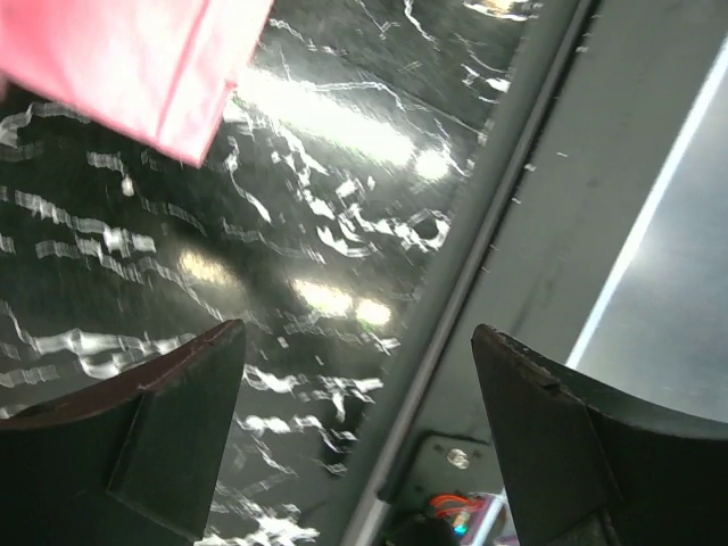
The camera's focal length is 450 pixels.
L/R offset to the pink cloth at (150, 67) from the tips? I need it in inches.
Measured left/right from the fingertips, the pink cloth at (150, 67) sits 4.4 inches left.
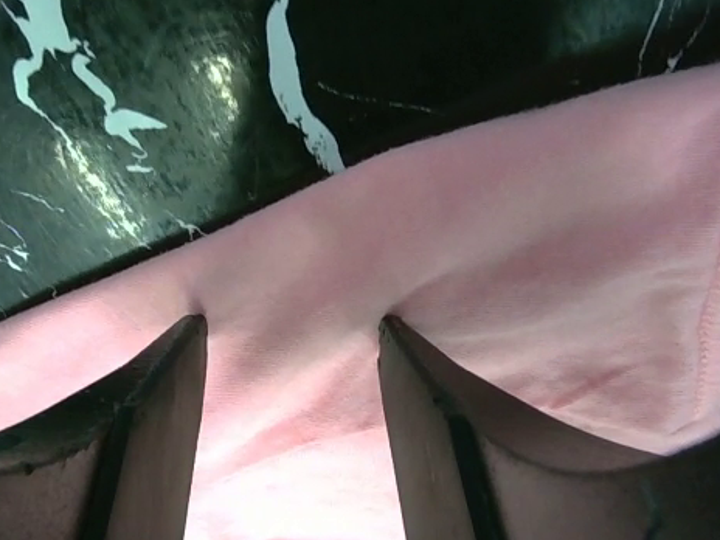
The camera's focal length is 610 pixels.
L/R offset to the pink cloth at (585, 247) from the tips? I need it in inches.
Measured left/right from the fingertips, the pink cloth at (585, 247) sits 2.4 inches right.
